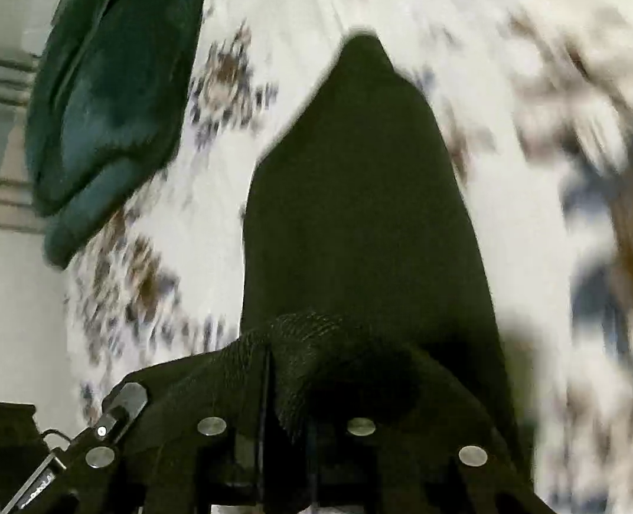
Query: If you measured from the camera, would the spot at pixel 244,115 or the spot at pixel 409,113 be closer?
Result: the spot at pixel 409,113
Query: What's the distance from my viewpoint to the spot at pixel 234,191, in cm?
Result: 45.4cm
Query: distance camera the spot at pixel 440,447
In cm, please.
Result: 6.5cm
Query: Find the depth of the spot at pixel 551,45. In cm, please.
Result: 20.4cm
Query: So how far away from us is the spot at pixel 196,81 in this picture, in cm?
Result: 57.2cm
Query: Would you say the spot at pixel 391,504 sits under 3cm away from the camera? (Y/N)
Result: N
